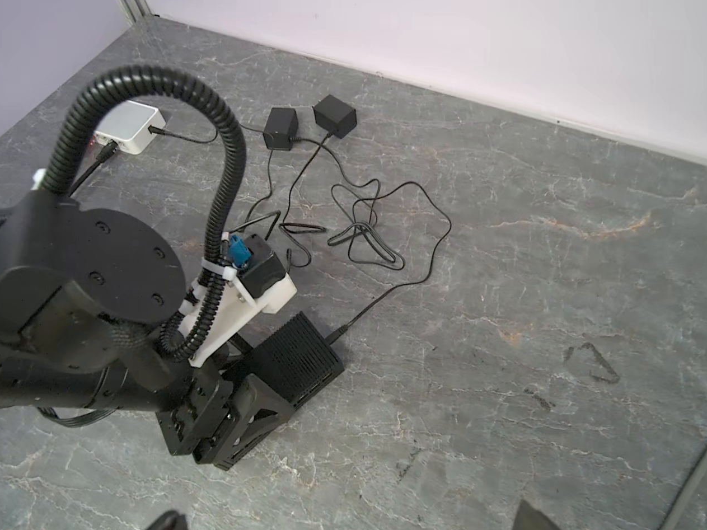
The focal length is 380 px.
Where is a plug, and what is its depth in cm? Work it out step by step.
Position in the image: (334, 114)
Edge pixels: (317, 104), (353, 128)
Size in pixels = √((353 - 317)² + (128 - 104)²) = 43 px
Actual size ≈ 5.7 cm
Depth = focal length × actual size / size in pixels = 380 × 5.7 / 43 = 50.4 cm
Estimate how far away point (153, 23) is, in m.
0.698
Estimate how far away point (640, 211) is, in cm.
42.8
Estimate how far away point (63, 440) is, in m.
0.370
